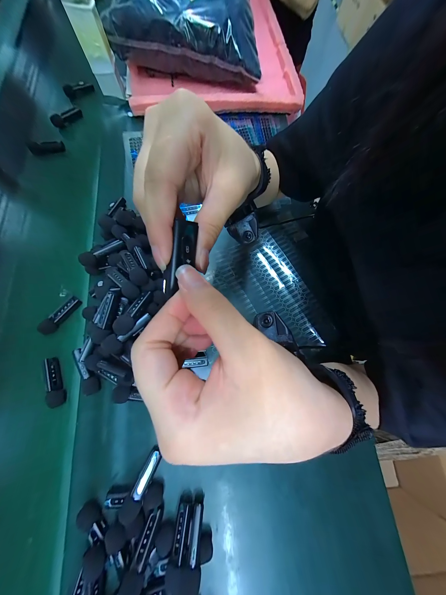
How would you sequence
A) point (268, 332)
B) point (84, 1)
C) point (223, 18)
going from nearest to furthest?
point (268, 332)
point (84, 1)
point (223, 18)

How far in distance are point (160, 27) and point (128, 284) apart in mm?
491

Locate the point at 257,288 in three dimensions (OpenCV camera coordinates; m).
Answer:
(0.058, -0.015, 0.320)

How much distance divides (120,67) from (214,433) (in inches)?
27.52

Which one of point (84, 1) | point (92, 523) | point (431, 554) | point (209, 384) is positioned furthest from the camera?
point (431, 554)

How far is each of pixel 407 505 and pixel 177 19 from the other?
133.7 centimetres

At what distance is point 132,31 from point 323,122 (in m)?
0.433

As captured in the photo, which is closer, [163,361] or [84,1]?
[163,361]

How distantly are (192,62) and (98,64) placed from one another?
184 mm

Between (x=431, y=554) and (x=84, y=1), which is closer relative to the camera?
(x=84, y=1)

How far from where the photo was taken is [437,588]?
390mm

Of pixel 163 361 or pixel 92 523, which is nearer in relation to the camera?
pixel 163 361

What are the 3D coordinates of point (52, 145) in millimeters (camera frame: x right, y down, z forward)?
(-346, -310, 383)

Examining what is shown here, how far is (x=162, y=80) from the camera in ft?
1.380

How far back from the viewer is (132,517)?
20.4 cm

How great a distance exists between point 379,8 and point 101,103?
2146 millimetres

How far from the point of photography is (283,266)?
32.8 centimetres

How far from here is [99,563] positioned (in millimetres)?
199

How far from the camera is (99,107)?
41.1 cm

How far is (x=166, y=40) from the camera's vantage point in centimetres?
35.8

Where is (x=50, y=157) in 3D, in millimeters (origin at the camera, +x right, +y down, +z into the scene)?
(-360, -293, 394)

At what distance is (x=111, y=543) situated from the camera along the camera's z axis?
8.05 inches

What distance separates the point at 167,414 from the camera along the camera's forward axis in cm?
6.6
